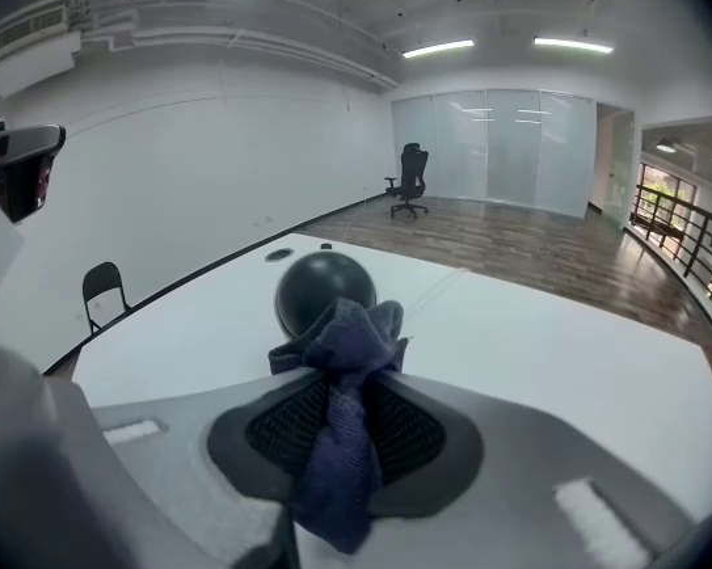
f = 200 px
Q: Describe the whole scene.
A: A wide-angle view looks past a grey and black gripper holding a dark blue cloth above a white table with a round black object on it. Beyond the table is a room with white walls, a dark wood-look floor, a black office chair and frosted glass panels. A folding chair stands by the wall on the left, and a railing and window can be seen on the right.
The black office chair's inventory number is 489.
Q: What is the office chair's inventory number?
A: The office chair's inventory number is 489.
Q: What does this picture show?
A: A gripper holds a dark blue cloth over a white table, next to a round black object, in a mostly empty room.
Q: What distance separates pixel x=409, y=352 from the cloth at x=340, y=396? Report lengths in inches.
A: 4 inches.
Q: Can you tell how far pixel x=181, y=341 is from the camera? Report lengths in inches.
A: 8 inches.
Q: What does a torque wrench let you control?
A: How tightly a bolt is turned
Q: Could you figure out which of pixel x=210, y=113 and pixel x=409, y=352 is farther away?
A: Pixel x=210, y=113.
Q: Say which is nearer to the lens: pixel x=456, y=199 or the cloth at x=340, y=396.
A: The cloth at x=340, y=396.
